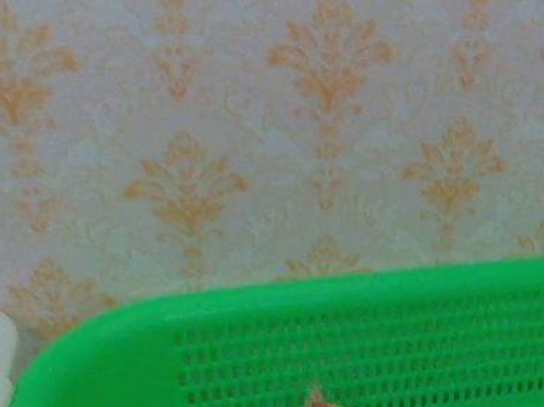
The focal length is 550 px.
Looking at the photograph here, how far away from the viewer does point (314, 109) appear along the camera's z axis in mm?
271

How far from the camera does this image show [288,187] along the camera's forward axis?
28.5 centimetres

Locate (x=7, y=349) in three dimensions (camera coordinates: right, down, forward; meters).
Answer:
(-0.117, 0.065, 0.247)

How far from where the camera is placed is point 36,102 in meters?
0.250

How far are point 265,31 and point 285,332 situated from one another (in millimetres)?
155

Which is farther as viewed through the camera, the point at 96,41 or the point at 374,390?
the point at 374,390

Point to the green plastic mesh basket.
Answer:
[289, 294]

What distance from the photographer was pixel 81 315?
0.971 ft

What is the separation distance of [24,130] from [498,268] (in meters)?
0.262

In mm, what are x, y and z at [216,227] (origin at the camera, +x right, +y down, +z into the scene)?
(-28, 13, 288)

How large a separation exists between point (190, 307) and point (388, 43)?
0.543ft

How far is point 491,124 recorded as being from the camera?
289mm

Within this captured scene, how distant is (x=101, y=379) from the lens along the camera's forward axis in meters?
0.266

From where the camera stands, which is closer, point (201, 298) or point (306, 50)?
point (306, 50)

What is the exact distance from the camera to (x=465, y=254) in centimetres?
32.0

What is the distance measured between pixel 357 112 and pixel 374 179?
1.51 inches

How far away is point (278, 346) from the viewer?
30.0cm

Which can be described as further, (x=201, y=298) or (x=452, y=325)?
(x=452, y=325)
